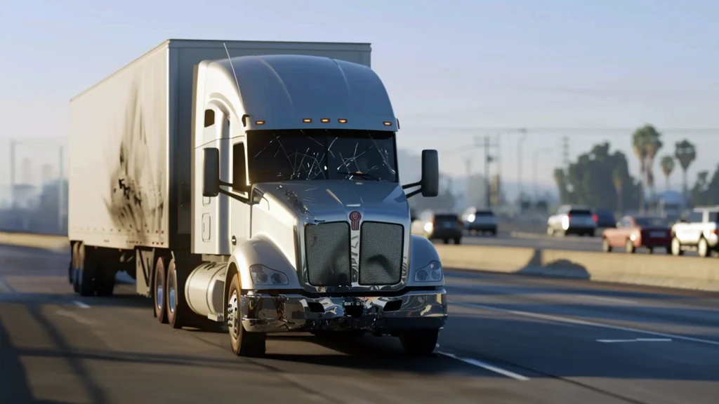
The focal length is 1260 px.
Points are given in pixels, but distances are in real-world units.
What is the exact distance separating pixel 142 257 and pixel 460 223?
4686 cm

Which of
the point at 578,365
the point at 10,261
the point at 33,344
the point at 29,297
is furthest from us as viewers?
the point at 10,261

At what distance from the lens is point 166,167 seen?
1755 cm

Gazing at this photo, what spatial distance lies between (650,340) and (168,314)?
670 cm

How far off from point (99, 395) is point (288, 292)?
272 cm

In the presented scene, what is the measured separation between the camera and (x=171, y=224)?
17.5m

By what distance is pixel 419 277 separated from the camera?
1355 cm

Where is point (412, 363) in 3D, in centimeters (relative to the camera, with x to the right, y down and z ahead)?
(56, 172, 1341)

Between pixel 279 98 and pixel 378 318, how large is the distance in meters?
3.00

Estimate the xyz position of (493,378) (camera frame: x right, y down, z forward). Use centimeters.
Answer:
(127, 167, 1197)

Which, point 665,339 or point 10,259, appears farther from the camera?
point 10,259

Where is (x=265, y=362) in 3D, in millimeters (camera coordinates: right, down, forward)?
(-997, 1702, 13352)

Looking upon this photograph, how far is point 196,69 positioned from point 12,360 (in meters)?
4.87

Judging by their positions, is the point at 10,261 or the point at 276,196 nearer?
the point at 276,196

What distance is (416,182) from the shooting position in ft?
48.2

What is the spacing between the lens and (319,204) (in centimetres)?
1336

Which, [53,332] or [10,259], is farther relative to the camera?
[10,259]

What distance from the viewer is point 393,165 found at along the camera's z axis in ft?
48.3

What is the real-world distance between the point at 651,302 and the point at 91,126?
11179mm

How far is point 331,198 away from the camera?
13516 mm

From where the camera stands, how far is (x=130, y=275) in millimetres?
23578

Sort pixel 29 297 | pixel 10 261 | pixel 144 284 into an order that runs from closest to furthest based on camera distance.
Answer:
1. pixel 144 284
2. pixel 29 297
3. pixel 10 261

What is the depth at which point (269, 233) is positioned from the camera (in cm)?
1375
